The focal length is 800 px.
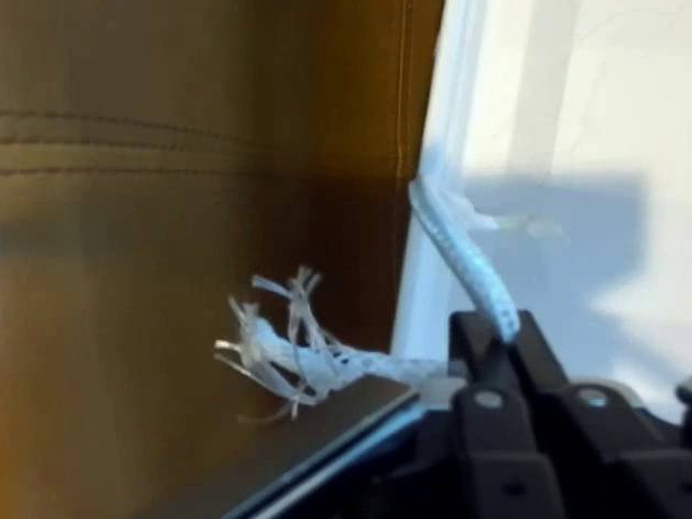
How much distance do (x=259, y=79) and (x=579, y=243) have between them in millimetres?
184

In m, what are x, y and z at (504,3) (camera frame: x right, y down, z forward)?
(0.074, -0.119, 0.375)

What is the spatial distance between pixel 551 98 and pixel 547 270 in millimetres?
81

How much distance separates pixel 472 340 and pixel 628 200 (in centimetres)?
25.0

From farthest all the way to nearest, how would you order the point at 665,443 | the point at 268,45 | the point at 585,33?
1. the point at 585,33
2. the point at 268,45
3. the point at 665,443

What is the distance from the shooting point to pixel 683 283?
0.377m

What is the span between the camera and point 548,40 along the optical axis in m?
0.375

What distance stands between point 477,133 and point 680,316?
0.130 m

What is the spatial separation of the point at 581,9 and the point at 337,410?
30.8 cm

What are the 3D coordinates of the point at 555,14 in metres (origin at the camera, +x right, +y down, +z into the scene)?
(0.097, -0.113, 0.374)

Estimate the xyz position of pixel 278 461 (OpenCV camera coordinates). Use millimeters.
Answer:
(-9, 27, 106)

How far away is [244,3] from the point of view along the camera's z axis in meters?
0.267

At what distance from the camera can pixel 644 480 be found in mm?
102

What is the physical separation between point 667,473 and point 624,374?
300 mm

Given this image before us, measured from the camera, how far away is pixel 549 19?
1.228 ft

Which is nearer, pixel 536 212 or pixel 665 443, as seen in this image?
pixel 665 443

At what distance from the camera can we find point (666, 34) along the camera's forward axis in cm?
36.7

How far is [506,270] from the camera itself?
389 millimetres

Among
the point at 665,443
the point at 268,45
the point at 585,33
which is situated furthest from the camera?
the point at 585,33

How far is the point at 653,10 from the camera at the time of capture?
36.7cm

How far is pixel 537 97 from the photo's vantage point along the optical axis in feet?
1.242

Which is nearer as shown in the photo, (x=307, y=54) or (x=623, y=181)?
(x=307, y=54)
